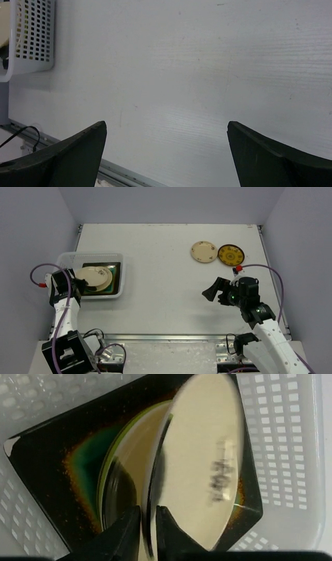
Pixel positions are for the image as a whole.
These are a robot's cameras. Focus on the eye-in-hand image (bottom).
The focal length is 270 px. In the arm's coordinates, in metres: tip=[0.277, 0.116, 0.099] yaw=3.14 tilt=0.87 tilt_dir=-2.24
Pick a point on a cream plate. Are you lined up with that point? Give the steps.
Cream plate: pixel (202, 450)
Going straight down, the gripper lands at: (114, 494)
Error right in the image ~ 0.074 m
Error up in the image ~ 0.024 m
Image right, in the arm's axes = (cos(yaw), sin(yaw)) = (cos(3.14), sin(3.14)) = (-1.000, 0.002)
Image up, in the arm's axes = (-sin(yaw), cos(yaw)) = (-0.002, -1.000)
Move = error right * image right + error up * image up = 0.074 * (-1.000, 0.002) + 0.024 * (-0.002, -1.000) = (-0.074, -0.024) m
Target = tip + move = (0.277, 0.116) + (-0.074, -0.024) = (0.203, 0.092) m
Length of the move = sqrt((-0.074)**2 + (-0.024)**2) = 0.078 m
Lined up (within 0.02 m)? 0.078 >= 0.02, so no
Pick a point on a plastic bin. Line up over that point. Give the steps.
Plastic bin: pixel (281, 415)
Going straight down, the gripper lands at: (114, 494)
Error right in the image ~ 0.160 m
Error up in the image ~ 0.050 m
Image right, in the arm's axes = (cos(yaw), sin(yaw)) = (cos(3.14), sin(3.14)) = (-1.000, 0.002)
Image up, in the arm's axes = (-sin(yaw), cos(yaw)) = (-0.002, -1.000)
Move = error right * image right + error up * image up = 0.160 * (-1.000, 0.002) + 0.050 * (-0.002, -1.000) = (-0.160, -0.050) m
Target = tip + move = (0.277, 0.116) + (-0.160, -0.050) = (0.117, 0.066) m
Length of the move = sqrt((-0.160)**2 + (-0.050)**2) = 0.168 m
Lined up before moving (within 0.02 m)? 0.168 >= 0.02, so no
